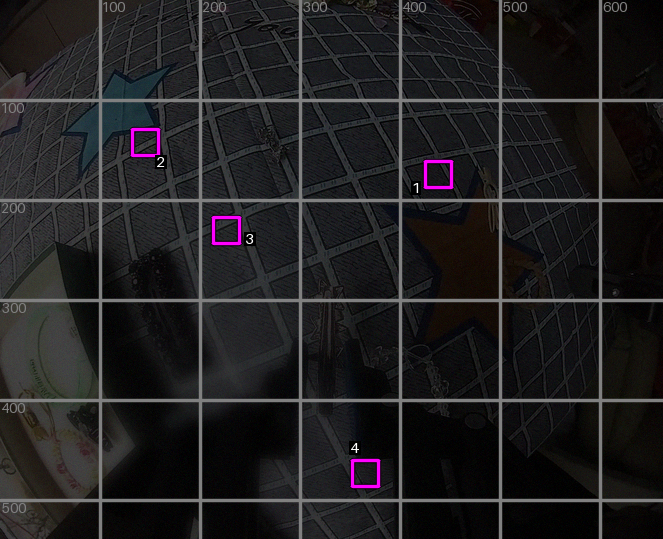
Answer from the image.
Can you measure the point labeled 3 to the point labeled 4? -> 7.5 in
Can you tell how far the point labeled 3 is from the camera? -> 6.3 in
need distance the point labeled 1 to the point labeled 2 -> 9.1 in
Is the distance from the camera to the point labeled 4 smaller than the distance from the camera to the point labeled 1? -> yes
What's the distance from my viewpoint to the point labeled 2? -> 6.2 in
